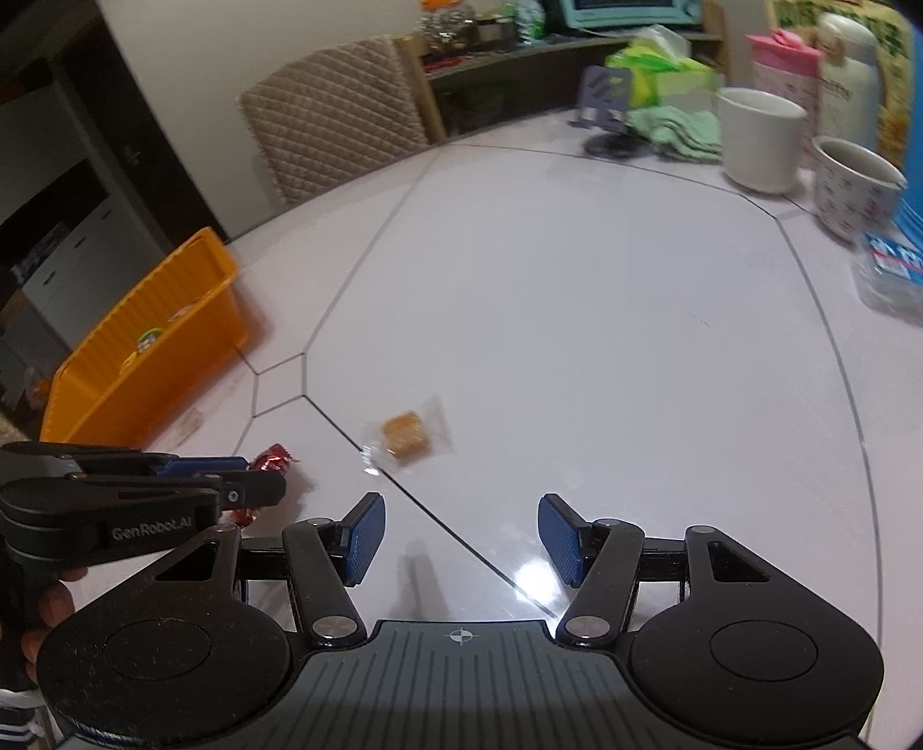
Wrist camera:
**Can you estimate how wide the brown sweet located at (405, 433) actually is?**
2.2 centimeters

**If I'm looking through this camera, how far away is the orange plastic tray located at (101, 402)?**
25.8 centimeters

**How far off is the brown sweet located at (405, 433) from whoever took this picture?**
22.4 centimeters

